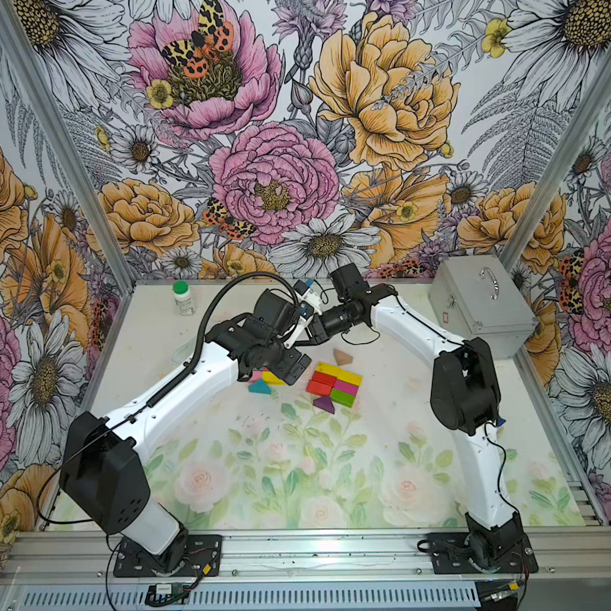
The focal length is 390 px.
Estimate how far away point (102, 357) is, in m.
1.120
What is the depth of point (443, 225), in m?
1.119
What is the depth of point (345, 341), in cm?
85.1
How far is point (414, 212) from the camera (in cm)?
108.6
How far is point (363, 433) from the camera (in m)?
0.923
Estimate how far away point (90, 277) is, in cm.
106.3
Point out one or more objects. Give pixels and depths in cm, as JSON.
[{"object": "purple triangle block", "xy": [324, 403], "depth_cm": 95.1}, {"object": "green block", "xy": [337, 396], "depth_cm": 97.8}, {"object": "teal block", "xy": [260, 386], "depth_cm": 98.0}, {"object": "red block", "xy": [326, 379], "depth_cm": 100.4}, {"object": "red block", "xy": [313, 386], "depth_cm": 98.4}, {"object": "magenta block", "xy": [342, 385], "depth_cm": 99.3}]
